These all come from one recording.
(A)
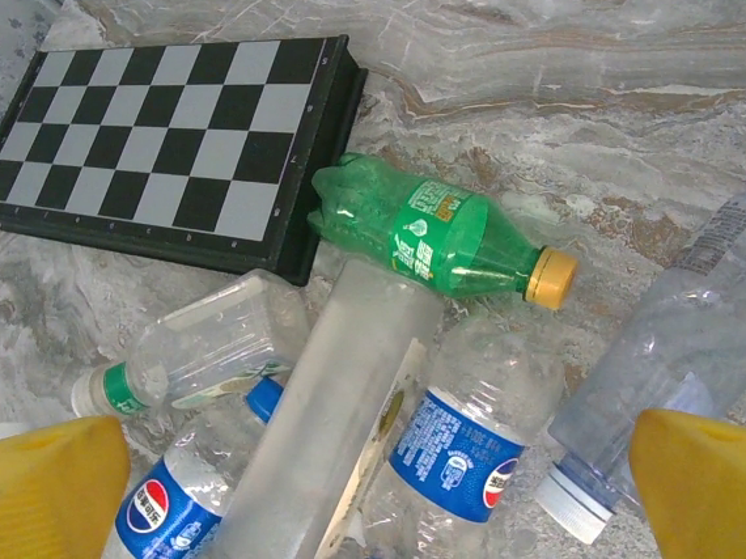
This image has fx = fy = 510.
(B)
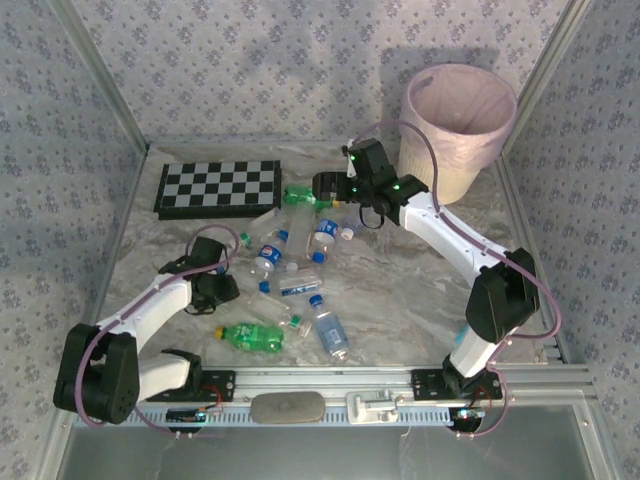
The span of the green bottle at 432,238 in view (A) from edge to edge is 2.2 inches.
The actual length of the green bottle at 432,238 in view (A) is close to 6.0 inches.
